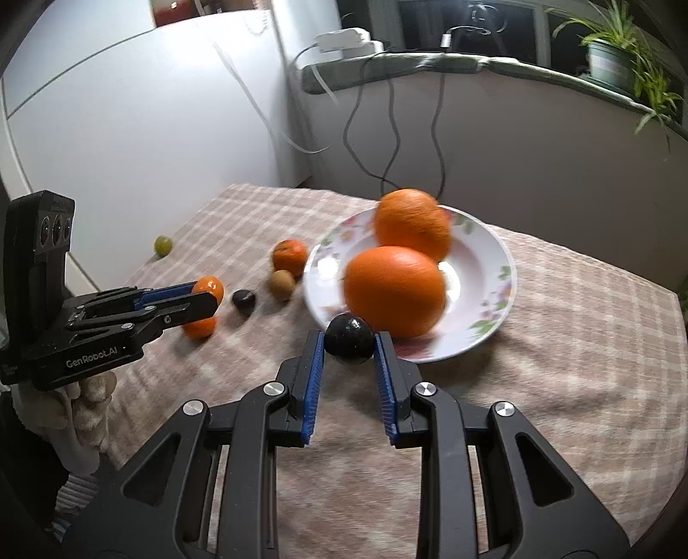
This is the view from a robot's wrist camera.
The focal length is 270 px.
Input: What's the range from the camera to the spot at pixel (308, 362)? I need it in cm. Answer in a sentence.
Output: From where the picture was taken, the spot at pixel (308, 362) is about 9.5 cm away.
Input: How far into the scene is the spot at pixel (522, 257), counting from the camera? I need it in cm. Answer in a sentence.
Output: From where the picture was taken, the spot at pixel (522, 257) is about 23.7 cm away.
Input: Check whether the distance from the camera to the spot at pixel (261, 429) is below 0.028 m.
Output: no
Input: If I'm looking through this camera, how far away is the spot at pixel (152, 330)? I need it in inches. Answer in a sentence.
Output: The spot at pixel (152, 330) appears at a camera distance of 4.7 in.
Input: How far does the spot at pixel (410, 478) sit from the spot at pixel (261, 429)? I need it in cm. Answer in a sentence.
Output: The actual distance between the spot at pixel (261, 429) and the spot at pixel (410, 478) is close to 12.6 cm.
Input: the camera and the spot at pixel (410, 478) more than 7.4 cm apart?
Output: yes
